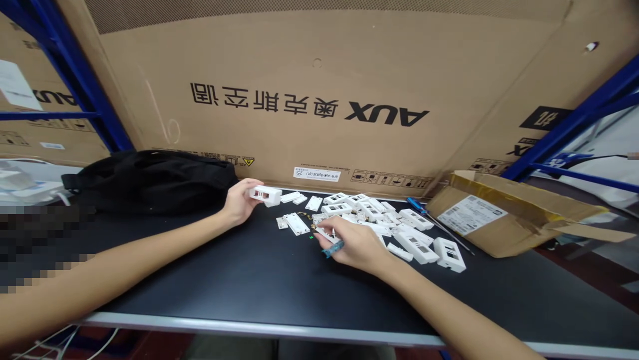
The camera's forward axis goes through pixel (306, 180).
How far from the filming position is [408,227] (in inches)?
15.93

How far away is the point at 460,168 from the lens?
0.472 m

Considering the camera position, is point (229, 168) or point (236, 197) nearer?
point (236, 197)

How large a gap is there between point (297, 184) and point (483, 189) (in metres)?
0.463

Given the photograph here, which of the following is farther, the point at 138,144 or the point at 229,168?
the point at 138,144

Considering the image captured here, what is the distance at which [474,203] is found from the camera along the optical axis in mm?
384

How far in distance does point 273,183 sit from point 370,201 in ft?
1.055

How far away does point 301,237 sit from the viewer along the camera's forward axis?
33.7 cm

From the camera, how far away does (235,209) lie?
302 millimetres

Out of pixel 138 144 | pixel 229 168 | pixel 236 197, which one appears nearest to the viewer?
pixel 236 197

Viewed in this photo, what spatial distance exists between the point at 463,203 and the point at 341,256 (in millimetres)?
388

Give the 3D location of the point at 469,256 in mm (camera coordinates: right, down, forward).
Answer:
(367, 227, 357)

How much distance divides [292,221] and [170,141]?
45.6cm

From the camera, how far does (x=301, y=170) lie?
49.0cm

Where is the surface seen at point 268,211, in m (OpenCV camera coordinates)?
(-0.095, 0.108, 0.408)

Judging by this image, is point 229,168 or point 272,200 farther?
point 229,168

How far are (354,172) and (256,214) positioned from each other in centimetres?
32.1

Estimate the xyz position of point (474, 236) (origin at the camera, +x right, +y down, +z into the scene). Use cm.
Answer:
(41.2, 18.4, 38.8)

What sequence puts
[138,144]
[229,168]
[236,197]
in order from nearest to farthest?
1. [236,197]
2. [229,168]
3. [138,144]

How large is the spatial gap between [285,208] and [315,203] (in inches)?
3.64

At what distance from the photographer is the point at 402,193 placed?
0.543 metres

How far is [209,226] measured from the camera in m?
0.278

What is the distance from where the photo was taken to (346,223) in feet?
0.803
